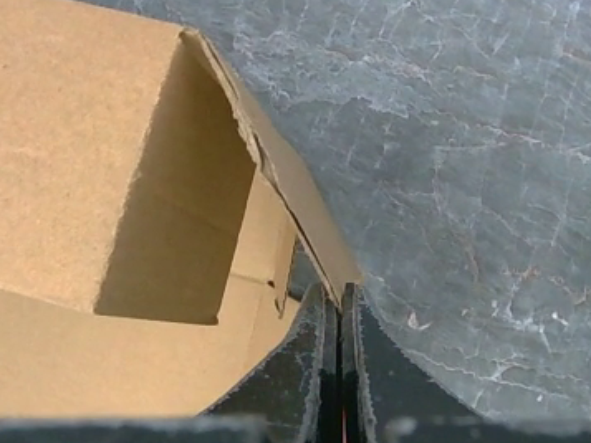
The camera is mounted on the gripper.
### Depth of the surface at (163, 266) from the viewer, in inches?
~5.9 in

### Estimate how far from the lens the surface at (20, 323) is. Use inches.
~13.3 in

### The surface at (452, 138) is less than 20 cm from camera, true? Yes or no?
no

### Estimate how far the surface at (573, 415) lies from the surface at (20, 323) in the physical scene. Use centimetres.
~28.4 cm

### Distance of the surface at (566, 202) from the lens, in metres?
~0.319 m

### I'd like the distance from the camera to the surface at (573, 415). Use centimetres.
~31.7 cm

